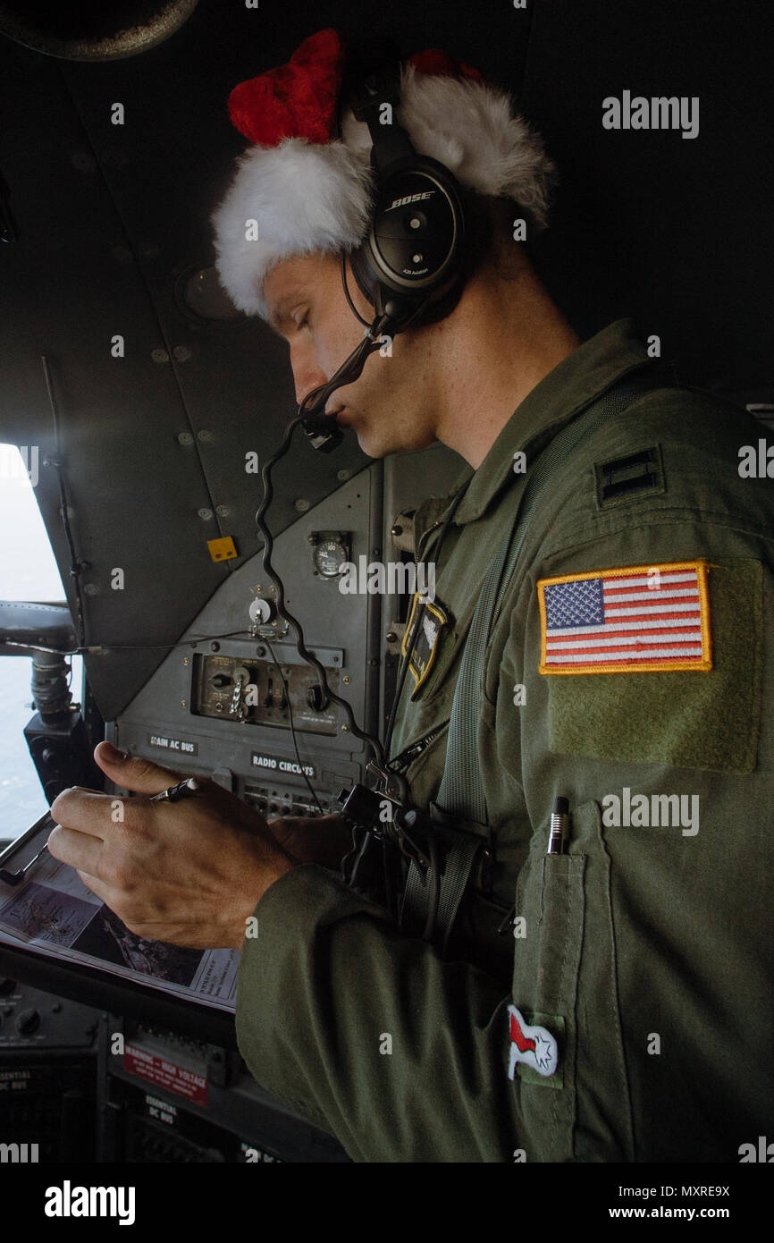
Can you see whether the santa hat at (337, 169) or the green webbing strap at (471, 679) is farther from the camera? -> The santa hat
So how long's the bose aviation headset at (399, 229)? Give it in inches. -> Roughly 10.6 in
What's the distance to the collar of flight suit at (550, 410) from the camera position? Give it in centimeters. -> Roughly 46.2 cm
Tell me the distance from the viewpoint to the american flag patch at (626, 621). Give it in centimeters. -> Roughly 32.6 cm
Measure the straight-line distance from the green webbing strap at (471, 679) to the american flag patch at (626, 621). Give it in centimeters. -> Roughly 13.3 cm
